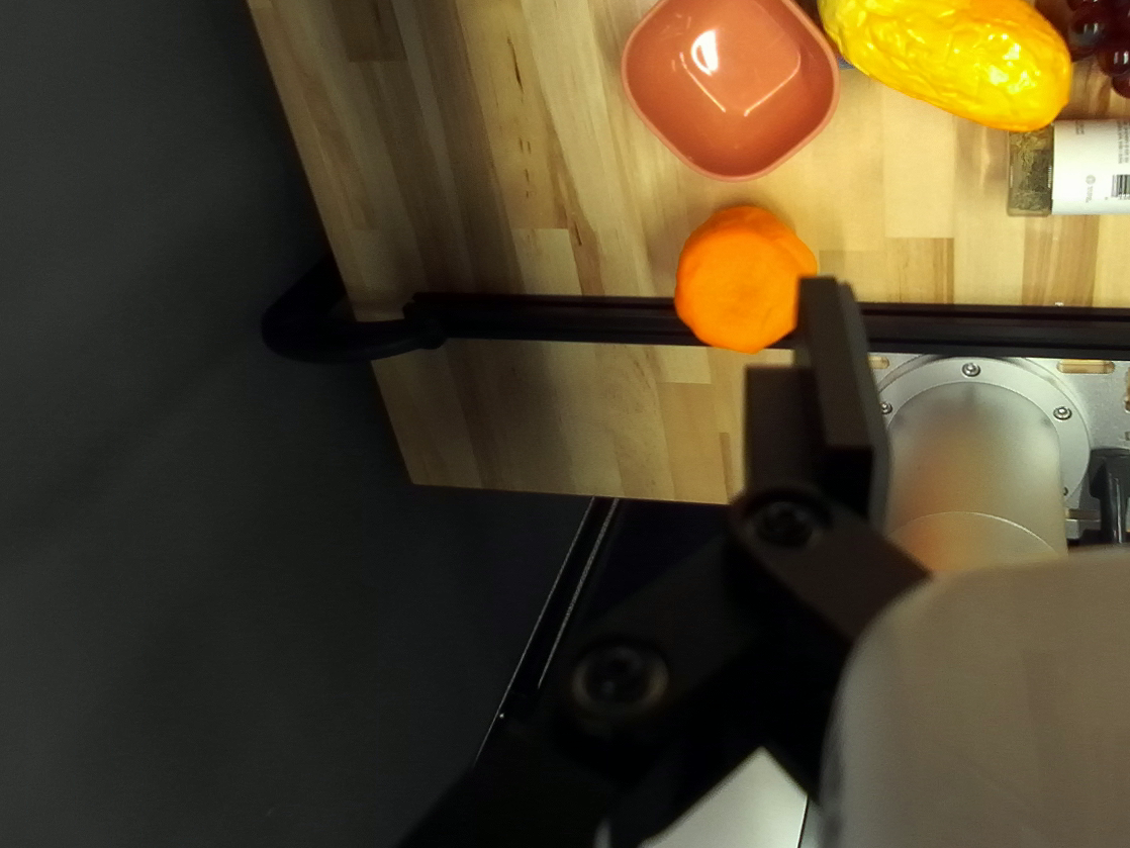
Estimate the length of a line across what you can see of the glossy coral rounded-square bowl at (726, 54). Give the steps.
Actual size: about 9.2 cm
Edges: (659, 137), (800, 11)
Size in pixels = sqrt((800 - 659)^2 + (137 - 11)^2) = 189 px
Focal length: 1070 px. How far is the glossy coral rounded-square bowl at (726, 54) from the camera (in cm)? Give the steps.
Distance from the camera = focal length * actual size / size in pixels = 1070 * 9.2 / 189 = 52.1 cm
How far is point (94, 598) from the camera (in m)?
0.525
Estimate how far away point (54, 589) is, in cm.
50.3
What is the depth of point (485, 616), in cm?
90.4
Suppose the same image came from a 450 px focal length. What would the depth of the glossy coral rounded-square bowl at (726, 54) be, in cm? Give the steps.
Distance from the camera = focal length * actual size / size in pixels = 450 * 9.2 / 189 = 21.9 cm
